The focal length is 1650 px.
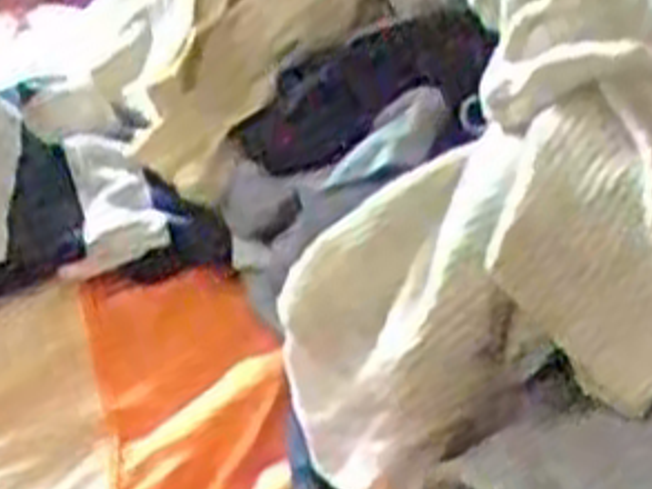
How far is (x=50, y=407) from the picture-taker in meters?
0.664

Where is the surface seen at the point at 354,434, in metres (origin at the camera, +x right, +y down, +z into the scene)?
(0.010, 0.068, 0.592)

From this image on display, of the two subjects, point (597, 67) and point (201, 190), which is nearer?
point (597, 67)

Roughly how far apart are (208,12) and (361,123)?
5.03 inches

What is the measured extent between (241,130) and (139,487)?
0.764ft

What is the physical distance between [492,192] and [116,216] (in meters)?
0.214

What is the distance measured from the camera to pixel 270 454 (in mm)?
633

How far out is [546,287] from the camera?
1.929ft

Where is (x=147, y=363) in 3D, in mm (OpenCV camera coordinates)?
(-73, 49, 678)

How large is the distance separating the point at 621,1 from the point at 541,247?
95 mm

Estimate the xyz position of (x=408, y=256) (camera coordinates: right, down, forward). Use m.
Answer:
(0.030, 0.004, 0.612)

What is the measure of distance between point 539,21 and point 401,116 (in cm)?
14.2

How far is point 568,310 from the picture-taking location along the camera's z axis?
585mm

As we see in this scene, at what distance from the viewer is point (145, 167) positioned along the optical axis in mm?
764

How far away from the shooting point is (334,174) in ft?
2.451

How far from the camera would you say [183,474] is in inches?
24.27

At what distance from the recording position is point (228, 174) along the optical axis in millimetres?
777

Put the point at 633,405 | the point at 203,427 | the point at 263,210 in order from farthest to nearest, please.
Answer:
the point at 263,210 > the point at 203,427 > the point at 633,405

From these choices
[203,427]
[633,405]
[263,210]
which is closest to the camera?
[633,405]

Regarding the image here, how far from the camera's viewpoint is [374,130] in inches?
29.74

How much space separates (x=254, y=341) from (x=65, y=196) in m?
0.121

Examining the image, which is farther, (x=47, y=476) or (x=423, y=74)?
(x=423, y=74)

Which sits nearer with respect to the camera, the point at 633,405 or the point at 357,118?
the point at 633,405
